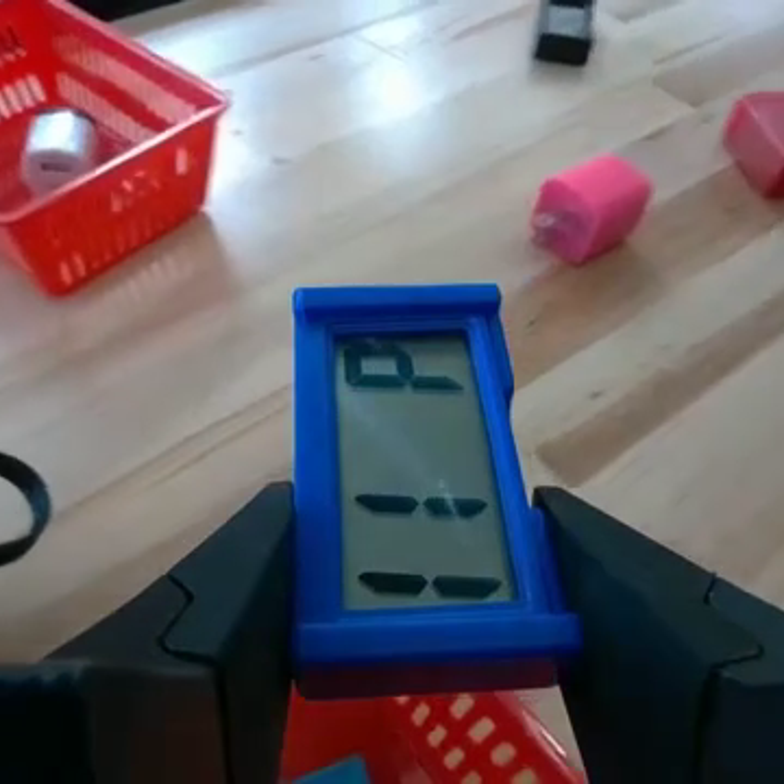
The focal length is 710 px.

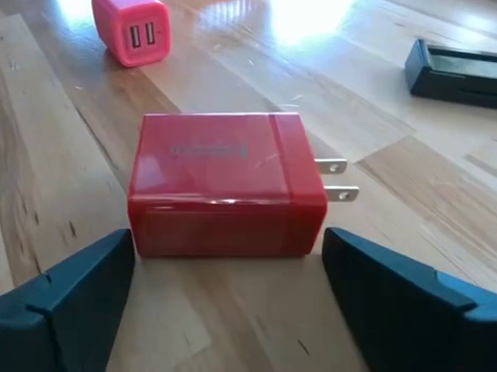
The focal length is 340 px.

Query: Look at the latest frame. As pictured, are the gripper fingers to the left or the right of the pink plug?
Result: Right
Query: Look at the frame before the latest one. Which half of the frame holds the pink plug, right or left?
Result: Right
